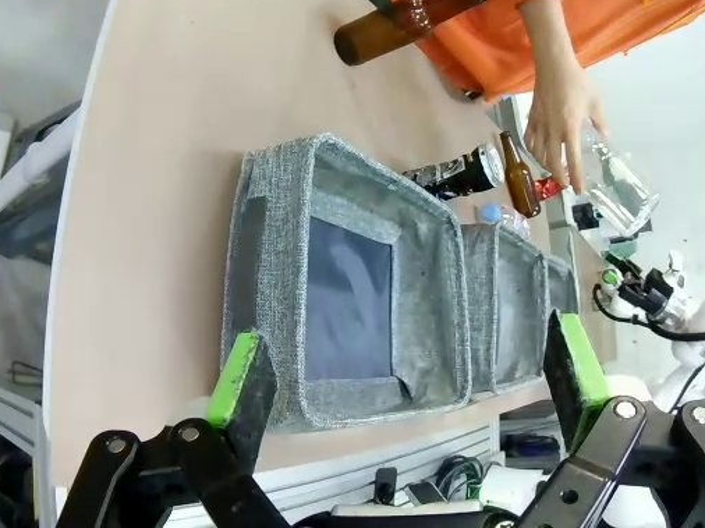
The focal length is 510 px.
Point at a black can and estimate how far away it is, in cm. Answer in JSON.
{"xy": [478, 172], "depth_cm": 57.7}
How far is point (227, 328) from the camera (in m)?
0.39
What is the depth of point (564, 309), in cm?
106.1
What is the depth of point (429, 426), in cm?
61.8
